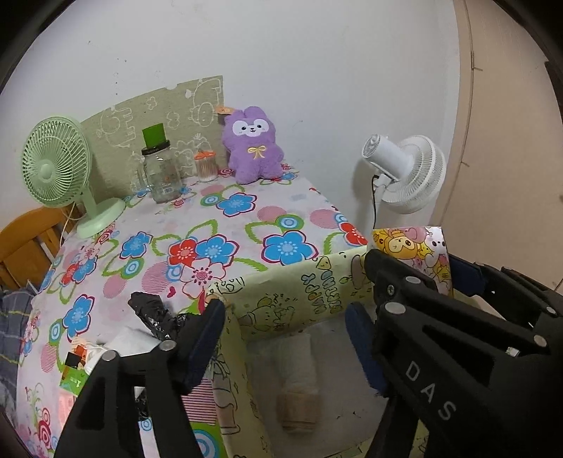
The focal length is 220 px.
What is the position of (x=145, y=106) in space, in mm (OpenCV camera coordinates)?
(-371, -376, 402)

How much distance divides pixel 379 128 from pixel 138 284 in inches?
33.84

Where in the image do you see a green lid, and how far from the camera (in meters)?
(154, 135), 0.369 meters

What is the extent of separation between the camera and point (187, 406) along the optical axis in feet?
0.50

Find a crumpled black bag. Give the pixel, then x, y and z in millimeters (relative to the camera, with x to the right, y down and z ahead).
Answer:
(151, 313), at (-135, 69, 184)

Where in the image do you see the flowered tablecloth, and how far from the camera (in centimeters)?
(211, 218), 39.2 centimeters

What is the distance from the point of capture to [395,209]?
0.64 meters

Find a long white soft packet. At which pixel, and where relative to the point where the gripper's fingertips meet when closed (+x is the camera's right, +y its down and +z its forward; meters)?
[299,373], offset (0.013, 0.074, 0.033)

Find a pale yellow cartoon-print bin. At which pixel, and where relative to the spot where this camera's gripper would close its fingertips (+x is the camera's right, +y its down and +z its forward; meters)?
[281,292], offset (-0.001, 0.000, 0.033)

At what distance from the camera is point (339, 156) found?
0.70 meters

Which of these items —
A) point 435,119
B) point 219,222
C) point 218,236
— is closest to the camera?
point 218,236

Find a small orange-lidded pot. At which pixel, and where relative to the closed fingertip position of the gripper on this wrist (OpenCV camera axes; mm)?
[206, 167], offset (-200, -237, 375)

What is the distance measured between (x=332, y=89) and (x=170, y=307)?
70.6cm

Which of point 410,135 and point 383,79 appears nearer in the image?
point 383,79

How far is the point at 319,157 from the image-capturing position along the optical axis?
0.68 metres

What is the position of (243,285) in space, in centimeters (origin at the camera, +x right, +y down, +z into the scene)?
(-2.8, 2.7, 14.9)

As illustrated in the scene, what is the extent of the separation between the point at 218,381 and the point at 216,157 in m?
0.60

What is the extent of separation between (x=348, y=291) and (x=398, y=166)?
0.56m

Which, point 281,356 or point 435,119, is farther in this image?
point 435,119

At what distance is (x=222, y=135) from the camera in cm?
48.7

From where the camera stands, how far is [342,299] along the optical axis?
0.632 feet

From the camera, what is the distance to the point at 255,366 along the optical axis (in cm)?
18.1

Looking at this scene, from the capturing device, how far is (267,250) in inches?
12.55
